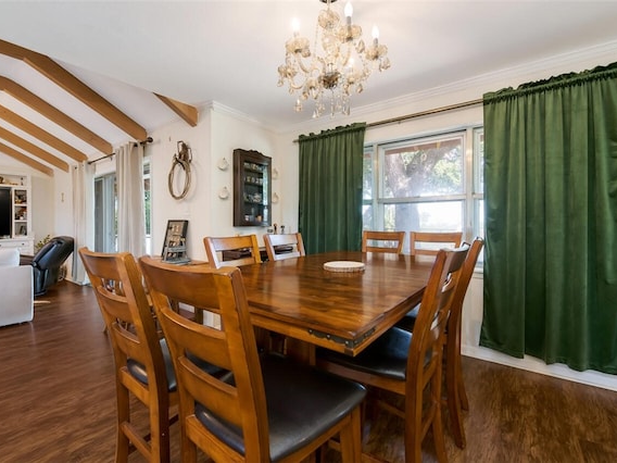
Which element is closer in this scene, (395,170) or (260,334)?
(260,334)

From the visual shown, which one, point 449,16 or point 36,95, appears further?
point 36,95

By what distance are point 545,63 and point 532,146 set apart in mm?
659

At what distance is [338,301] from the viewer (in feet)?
3.34

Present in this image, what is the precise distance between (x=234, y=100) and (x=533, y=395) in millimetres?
3506

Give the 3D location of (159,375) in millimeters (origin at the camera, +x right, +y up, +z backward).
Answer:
(-518, -498, -1004)

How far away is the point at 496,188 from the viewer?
2427 millimetres

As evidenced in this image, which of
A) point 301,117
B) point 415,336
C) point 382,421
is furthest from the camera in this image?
point 301,117

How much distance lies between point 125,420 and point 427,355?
1294mm

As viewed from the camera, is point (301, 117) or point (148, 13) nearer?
point (148, 13)

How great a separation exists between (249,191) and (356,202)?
1.28m

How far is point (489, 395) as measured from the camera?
1976 millimetres

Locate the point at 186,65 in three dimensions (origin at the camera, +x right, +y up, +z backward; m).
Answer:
(-1.00, 1.35, -2.36)

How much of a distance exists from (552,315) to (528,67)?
1.92m

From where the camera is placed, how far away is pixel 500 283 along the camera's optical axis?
2.41 meters

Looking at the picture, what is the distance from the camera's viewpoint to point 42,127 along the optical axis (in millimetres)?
4725

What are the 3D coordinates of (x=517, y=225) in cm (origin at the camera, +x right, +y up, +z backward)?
(161, 5, -231)

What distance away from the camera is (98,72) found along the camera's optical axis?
2.45 meters

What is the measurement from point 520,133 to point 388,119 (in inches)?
46.4

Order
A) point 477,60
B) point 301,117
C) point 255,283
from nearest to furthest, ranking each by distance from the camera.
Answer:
1. point 255,283
2. point 477,60
3. point 301,117

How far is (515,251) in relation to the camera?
2338 mm

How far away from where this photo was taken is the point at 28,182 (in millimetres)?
6104

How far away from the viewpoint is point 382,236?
266 centimetres
